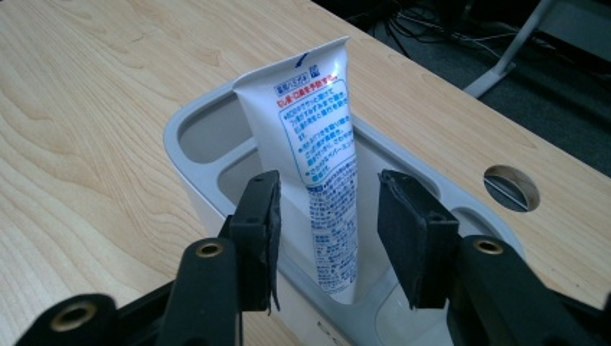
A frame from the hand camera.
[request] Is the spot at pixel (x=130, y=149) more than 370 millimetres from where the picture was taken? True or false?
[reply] False.
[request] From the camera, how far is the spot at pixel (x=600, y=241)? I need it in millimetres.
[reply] About 257 millimetres.
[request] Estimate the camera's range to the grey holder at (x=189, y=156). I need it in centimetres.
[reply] About 13.3 centimetres.
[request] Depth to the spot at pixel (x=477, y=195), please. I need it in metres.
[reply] About 0.274 metres.
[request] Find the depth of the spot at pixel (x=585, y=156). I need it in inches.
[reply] About 48.6 inches.
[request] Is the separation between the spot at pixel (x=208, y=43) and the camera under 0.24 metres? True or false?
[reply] False.
